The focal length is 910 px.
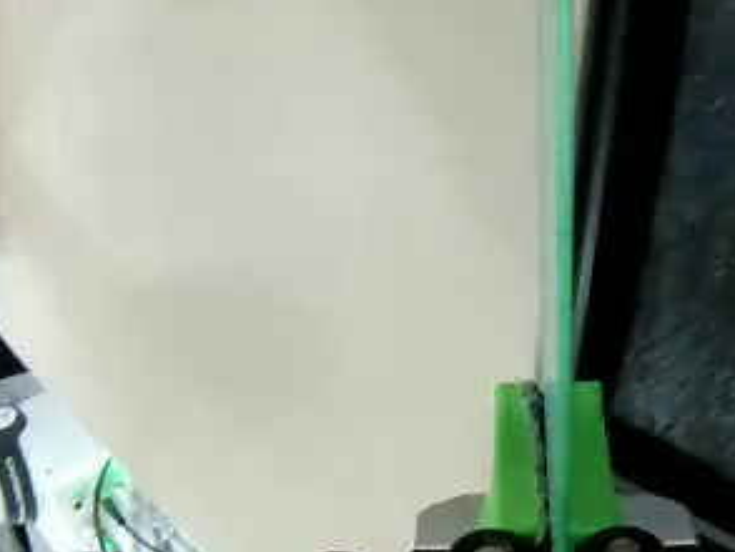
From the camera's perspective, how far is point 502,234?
261 millimetres

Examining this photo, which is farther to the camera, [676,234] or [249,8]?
[249,8]

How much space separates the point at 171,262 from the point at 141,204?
0.037 m

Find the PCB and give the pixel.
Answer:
(558, 179)

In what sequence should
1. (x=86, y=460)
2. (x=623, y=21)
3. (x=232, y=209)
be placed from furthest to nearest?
(x=86, y=460), (x=232, y=209), (x=623, y=21)

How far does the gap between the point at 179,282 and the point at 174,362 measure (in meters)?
0.049

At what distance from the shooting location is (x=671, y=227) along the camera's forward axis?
0.203m

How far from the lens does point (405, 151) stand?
28.6 centimetres

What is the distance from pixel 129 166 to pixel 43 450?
1.847 feet

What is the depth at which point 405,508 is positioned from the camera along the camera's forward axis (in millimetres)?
333

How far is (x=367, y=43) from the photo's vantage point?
289 mm

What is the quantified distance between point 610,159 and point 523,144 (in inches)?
2.11

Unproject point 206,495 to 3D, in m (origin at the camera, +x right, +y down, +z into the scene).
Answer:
(-0.087, 0.116, 0.469)

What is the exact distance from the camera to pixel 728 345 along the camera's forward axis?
198mm

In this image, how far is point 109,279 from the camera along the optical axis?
504 mm

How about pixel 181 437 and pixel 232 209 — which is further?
pixel 181 437

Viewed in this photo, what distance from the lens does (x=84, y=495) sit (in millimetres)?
923

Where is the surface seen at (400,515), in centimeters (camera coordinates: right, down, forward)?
(1.1, 9.1, 33.7)
